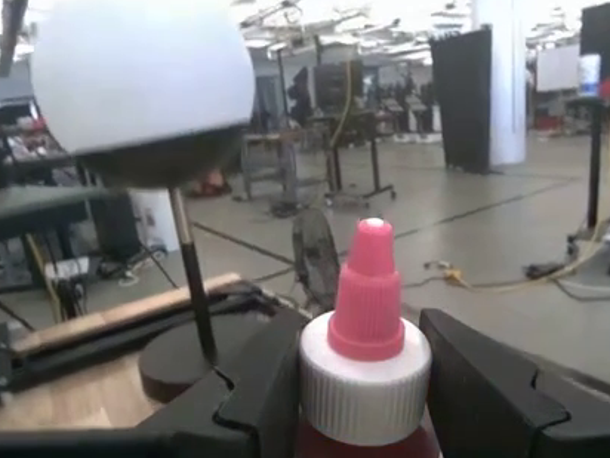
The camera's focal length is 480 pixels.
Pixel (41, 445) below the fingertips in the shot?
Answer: Yes.
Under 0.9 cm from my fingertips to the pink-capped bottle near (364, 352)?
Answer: no
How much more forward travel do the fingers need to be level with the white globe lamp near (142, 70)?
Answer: 31.0 cm.
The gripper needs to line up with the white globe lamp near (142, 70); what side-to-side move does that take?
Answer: Probably 14.8 cm to the left.
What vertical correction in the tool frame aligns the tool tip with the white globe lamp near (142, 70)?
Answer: Approximately 5.1 cm up.
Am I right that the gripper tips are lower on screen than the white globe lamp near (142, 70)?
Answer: Yes.
